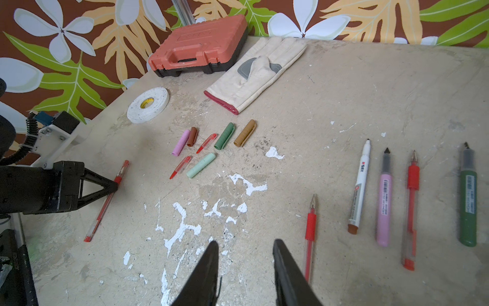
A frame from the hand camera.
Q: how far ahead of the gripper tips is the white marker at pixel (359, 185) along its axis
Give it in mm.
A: 115 mm more.
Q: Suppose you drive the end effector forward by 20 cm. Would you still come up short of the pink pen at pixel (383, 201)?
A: no
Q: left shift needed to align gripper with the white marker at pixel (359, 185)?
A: no
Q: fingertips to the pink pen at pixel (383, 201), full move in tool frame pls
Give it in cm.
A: The fingertips will meet the pink pen at pixel (383, 201) after a gripper-frame move of 16.2 cm right, 4.9 cm down and 9.4 cm forward.
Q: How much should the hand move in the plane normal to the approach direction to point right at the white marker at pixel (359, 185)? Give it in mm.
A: It's 145 mm right and 44 mm down in the gripper's frame.
